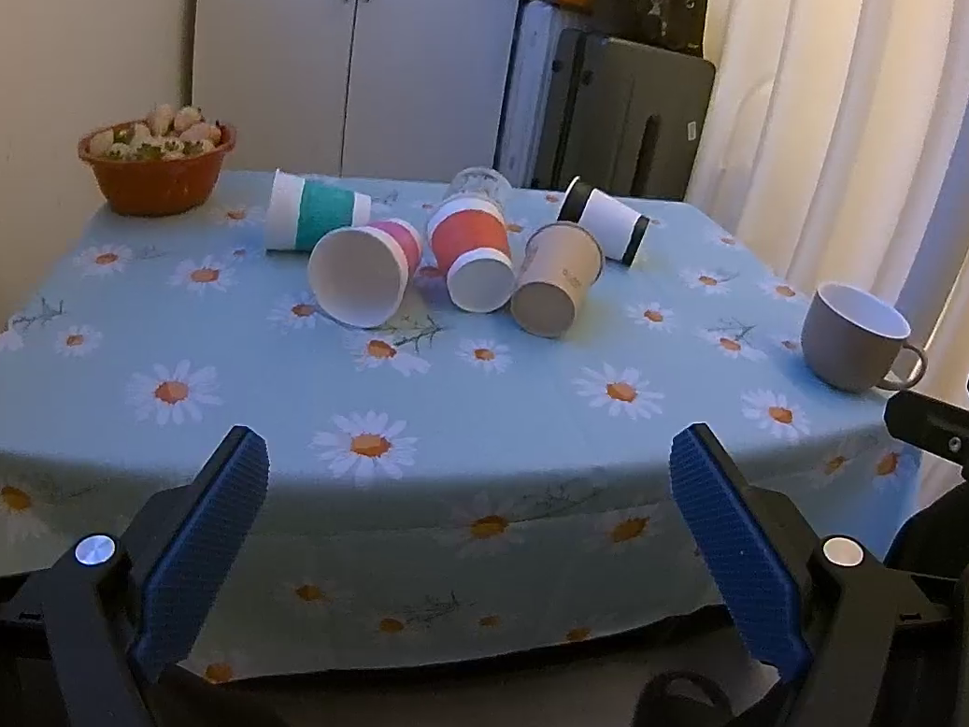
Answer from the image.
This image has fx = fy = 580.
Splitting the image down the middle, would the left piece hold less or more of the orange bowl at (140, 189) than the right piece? More.
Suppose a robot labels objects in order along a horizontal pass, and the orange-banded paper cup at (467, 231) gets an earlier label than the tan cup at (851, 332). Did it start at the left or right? Left.
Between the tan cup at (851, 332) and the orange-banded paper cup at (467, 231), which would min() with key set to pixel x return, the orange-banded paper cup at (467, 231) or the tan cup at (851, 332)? The orange-banded paper cup.
